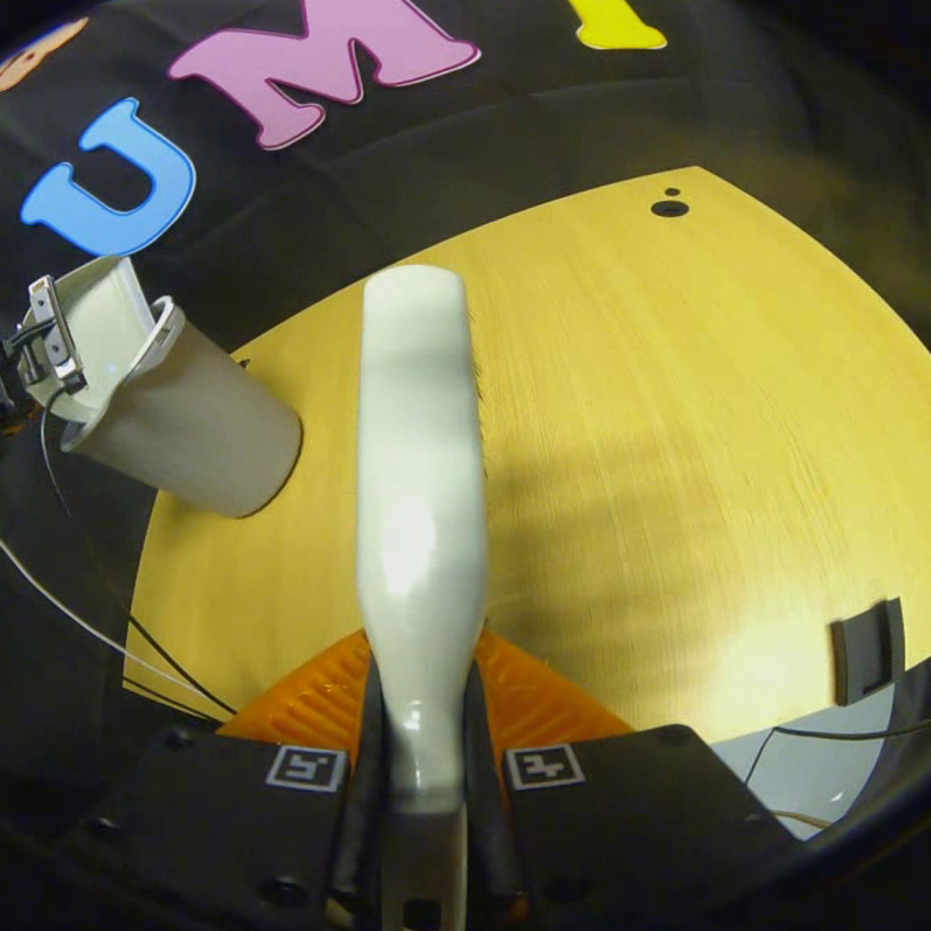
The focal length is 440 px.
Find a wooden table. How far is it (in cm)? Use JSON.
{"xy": [708, 465], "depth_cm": 26.8}
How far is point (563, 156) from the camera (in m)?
0.465
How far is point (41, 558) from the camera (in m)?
0.531
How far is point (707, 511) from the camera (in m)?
0.254
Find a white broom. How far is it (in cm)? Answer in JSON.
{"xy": [419, 509], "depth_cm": 10.4}
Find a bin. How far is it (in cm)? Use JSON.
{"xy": [196, 424], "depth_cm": 41.9}
